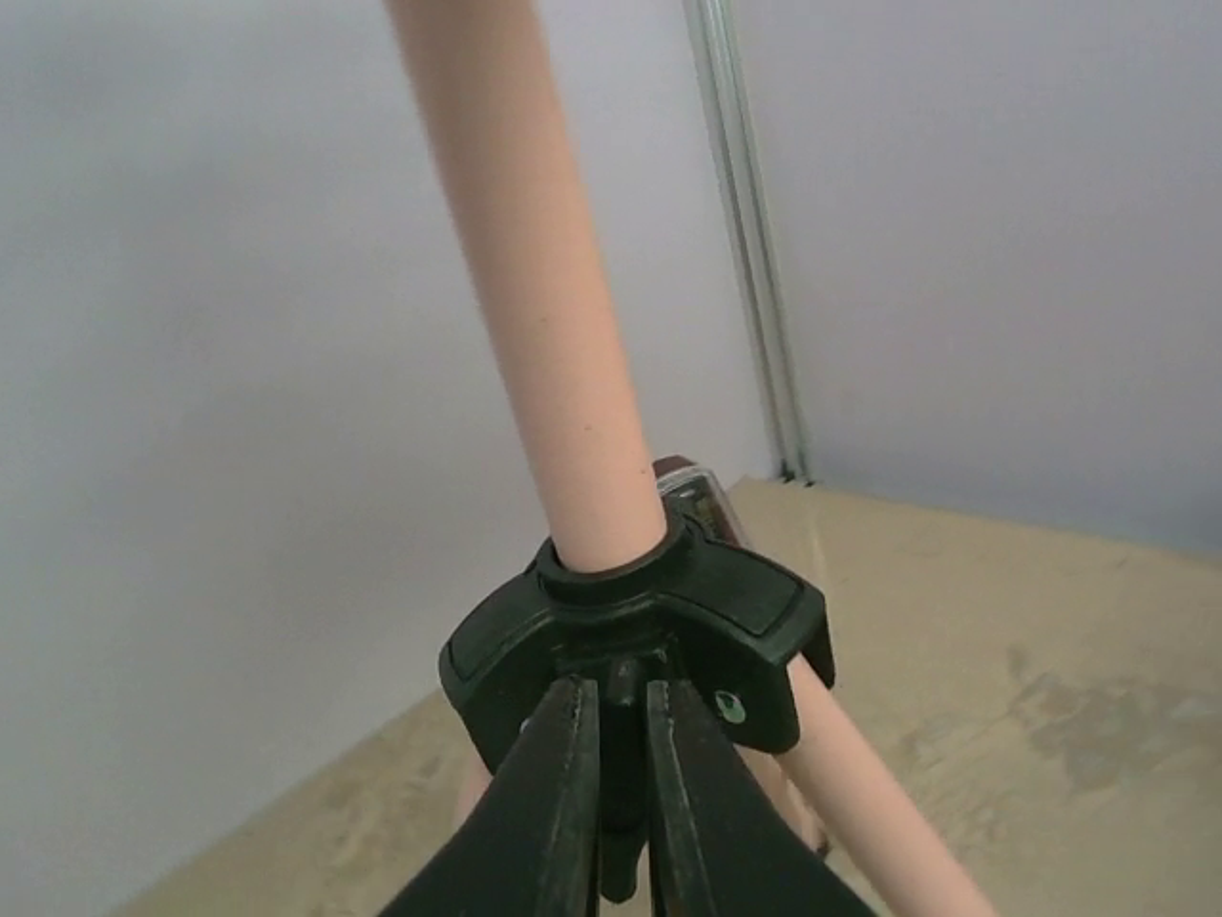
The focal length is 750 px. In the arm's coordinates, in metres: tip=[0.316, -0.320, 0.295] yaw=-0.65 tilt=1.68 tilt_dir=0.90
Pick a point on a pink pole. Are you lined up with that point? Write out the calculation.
Pink pole: pixel (472, 52)
Spot straight below the gripper: (640, 784)
Gap right in the picture ≈ 0.000 m
Gap up in the picture ≈ 0.023 m
Picture right, in the arm's axes = (cos(yaw), sin(yaw)) = (cos(-0.65), sin(-0.65)) = (0.796, -0.605)
Picture up, in the arm's axes = (-sin(yaw), cos(yaw)) = (0.605, 0.796)
Move = gap right × picture right + gap up × picture up = 0.000 × (0.796, -0.605) + 0.023 × (0.605, 0.796) = (0.014, 0.018) m
Target = tip + move = (0.316, -0.320) + (0.014, 0.018) = (0.330, -0.302) m
Distance to move = √(0.014² + 0.018²) = 0.023 m
Lined up (within 0.02 m)? 0.023 ≥ 0.02, so no
